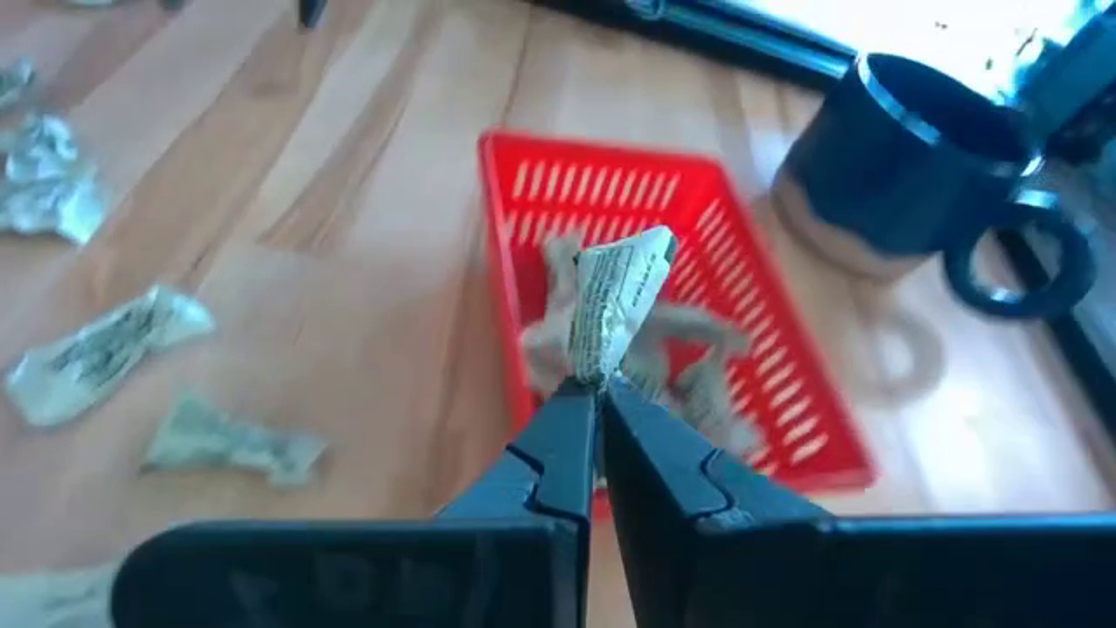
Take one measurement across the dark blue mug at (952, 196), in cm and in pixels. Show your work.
True size ~ 9.9 cm
Edges: (915, 266), (1001, 106)
Size in pixels = sqrt((1001 - 915)**2 + (266 - 106)**2) = 182 px
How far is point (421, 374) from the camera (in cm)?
21.7
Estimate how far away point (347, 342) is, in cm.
21.6
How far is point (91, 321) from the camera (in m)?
0.194
